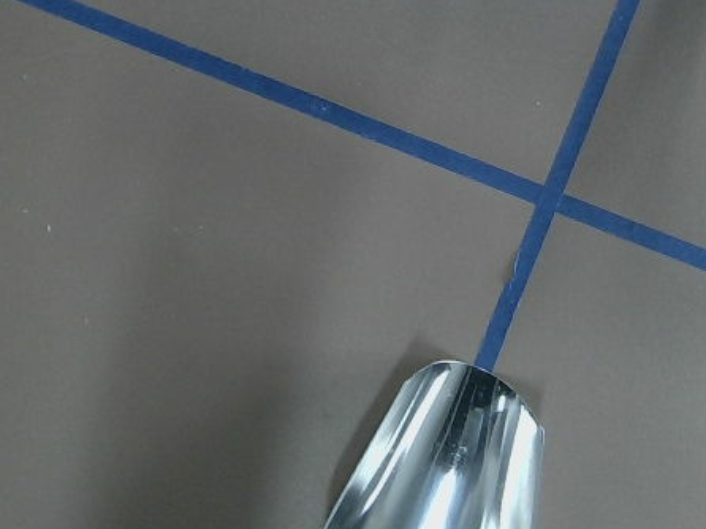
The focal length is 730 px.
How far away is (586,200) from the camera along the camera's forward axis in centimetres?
35.1

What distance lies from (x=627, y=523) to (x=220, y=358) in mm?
215

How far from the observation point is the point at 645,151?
349 mm

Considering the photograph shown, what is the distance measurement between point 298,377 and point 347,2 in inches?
7.21

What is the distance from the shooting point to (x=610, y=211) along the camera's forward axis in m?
0.351

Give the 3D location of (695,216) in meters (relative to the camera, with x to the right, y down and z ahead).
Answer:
(0.168, -0.024, 0.350)

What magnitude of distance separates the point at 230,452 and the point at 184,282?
3.34 inches

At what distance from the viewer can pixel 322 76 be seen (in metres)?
0.351

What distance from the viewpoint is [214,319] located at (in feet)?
1.179

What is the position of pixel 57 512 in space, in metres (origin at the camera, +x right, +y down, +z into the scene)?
(-0.141, 0.118, 0.367)

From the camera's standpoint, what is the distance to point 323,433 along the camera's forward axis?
36.1 centimetres

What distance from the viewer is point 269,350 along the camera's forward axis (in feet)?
1.180

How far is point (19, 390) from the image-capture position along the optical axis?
364mm

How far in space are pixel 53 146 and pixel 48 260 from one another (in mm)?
55

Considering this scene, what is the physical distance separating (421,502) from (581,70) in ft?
0.714

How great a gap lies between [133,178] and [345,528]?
0.624 feet

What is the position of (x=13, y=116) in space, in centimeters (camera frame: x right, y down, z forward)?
(-16.2, -7.1, 35.6)

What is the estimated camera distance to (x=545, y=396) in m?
0.358
